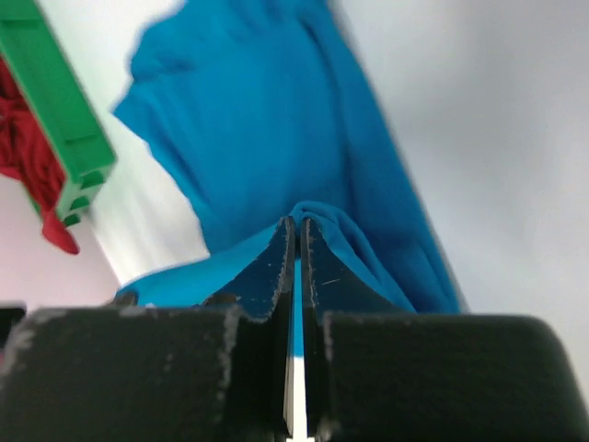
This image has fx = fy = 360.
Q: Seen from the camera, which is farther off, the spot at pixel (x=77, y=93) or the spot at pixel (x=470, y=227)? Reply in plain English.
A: The spot at pixel (x=77, y=93), I'd say.
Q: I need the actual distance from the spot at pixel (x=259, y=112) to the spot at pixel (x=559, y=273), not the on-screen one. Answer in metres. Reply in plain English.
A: Around 0.181 meters, point to point.
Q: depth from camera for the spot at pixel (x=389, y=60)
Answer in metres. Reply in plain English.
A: It's about 0.167 meters away.
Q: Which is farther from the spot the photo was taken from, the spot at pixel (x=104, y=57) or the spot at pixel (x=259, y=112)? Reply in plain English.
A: It's the spot at pixel (x=104, y=57).
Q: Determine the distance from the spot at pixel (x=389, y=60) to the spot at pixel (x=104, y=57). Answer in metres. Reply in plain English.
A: About 0.315 meters apart.
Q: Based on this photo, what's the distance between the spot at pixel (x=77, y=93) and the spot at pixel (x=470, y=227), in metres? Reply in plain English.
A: Roughly 0.434 meters in a straight line.
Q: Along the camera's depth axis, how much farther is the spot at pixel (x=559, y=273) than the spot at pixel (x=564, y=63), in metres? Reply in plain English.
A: Around 0.023 meters deeper.
